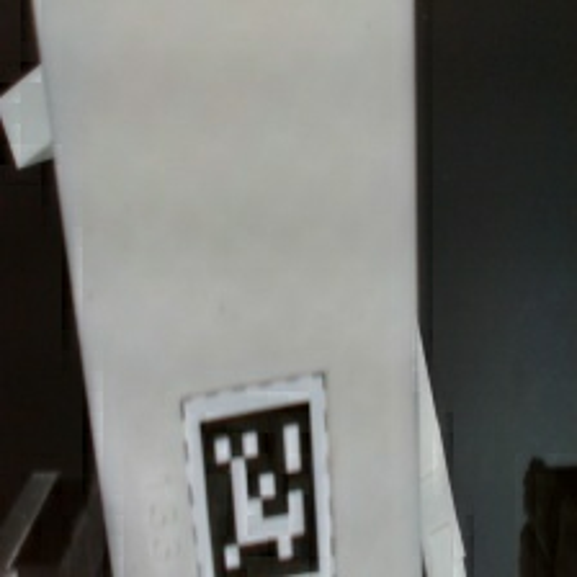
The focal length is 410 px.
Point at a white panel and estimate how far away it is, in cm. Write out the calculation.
Pixel: (245, 233)
Opposite edges: (72, 289), (415, 287)
Span in pixels = sqrt((415 - 72)^2 + (289 - 287)^2) = 343 px
True span ≈ 5.6 cm
Depth = focal length * true span / span in pixels = 410 * 5.6 / 343 = 6.7 cm
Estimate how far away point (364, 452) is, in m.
0.070
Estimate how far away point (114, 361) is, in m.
0.069
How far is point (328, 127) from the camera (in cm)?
6.3
